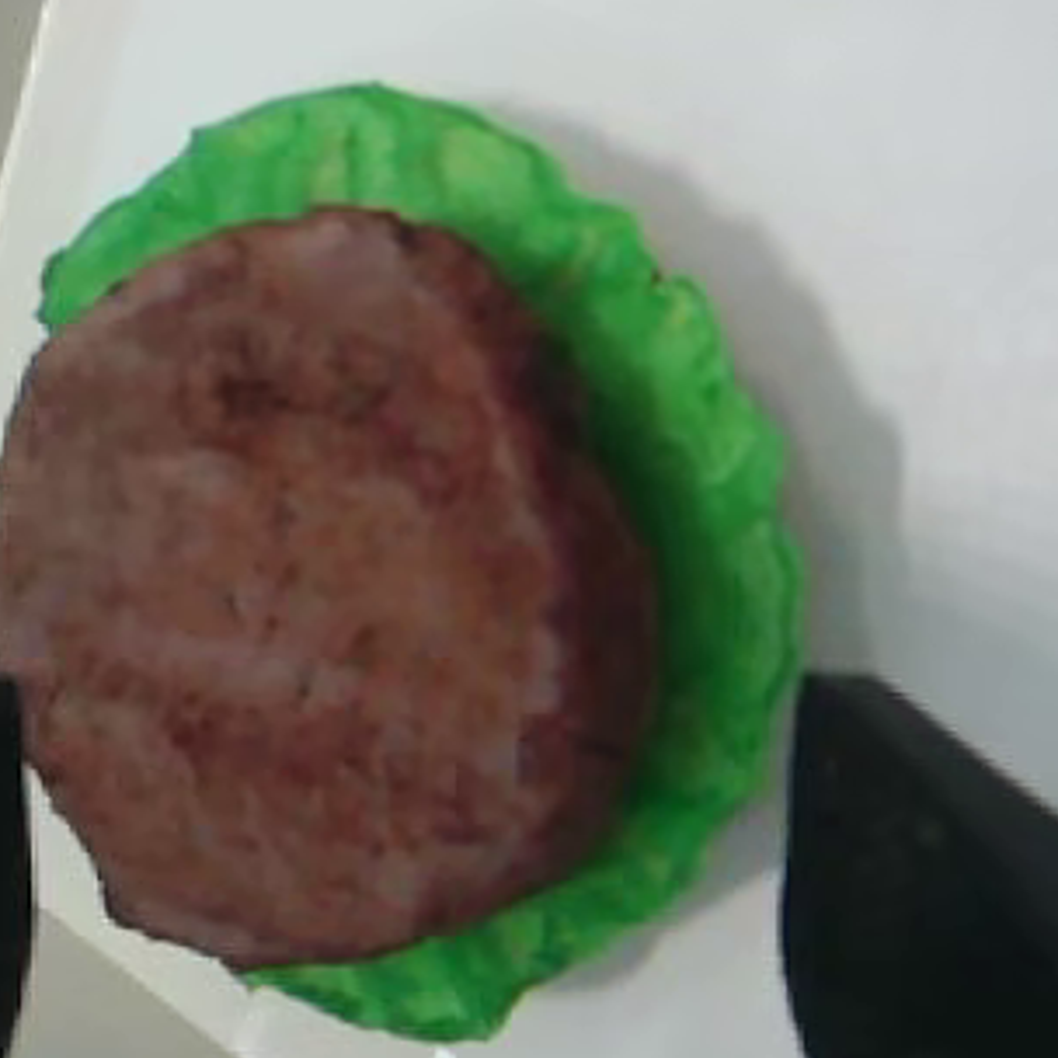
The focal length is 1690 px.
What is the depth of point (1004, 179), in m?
0.195
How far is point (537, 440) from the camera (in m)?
0.175
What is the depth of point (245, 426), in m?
0.189
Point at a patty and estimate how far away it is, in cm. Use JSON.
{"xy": [318, 579], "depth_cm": 18.4}
